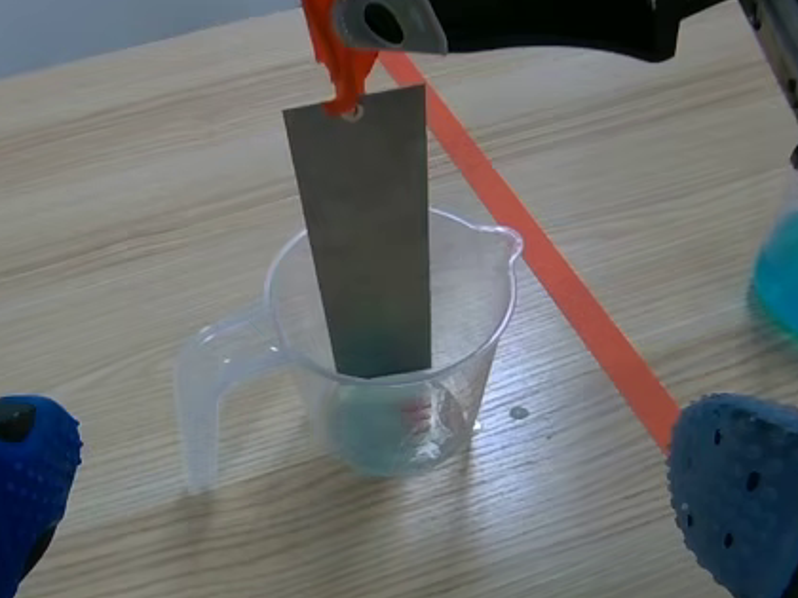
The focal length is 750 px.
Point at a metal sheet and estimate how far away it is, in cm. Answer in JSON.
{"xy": [361, 168], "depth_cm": 23.0}
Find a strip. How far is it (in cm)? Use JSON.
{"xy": [616, 354], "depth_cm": 35.8}
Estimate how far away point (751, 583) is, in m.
0.089
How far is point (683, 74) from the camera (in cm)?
48.7
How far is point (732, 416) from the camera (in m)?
0.090
